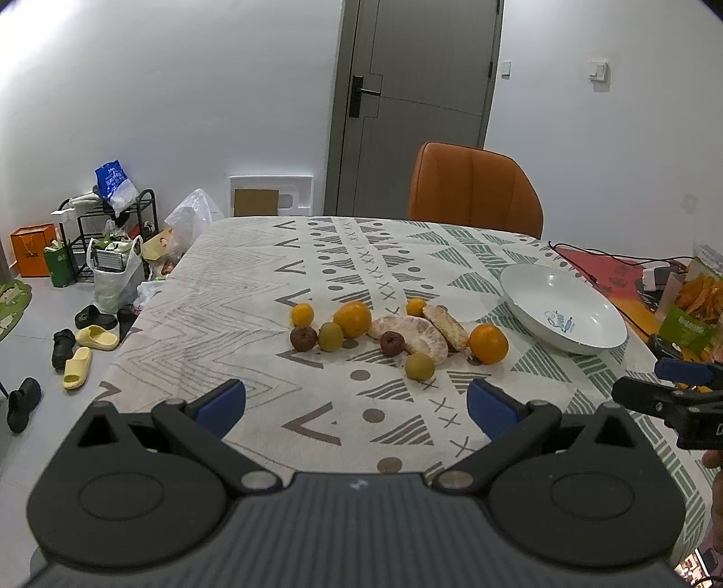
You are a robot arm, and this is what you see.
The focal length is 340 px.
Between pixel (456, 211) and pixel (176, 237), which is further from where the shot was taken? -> pixel (176, 237)
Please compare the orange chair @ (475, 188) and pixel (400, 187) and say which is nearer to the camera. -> orange chair @ (475, 188)
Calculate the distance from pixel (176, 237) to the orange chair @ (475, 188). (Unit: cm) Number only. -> 143.3
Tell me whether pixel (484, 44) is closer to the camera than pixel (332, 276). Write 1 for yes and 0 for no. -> 0
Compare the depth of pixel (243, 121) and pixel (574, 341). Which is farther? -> pixel (243, 121)
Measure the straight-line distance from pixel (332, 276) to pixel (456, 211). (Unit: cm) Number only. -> 60.6
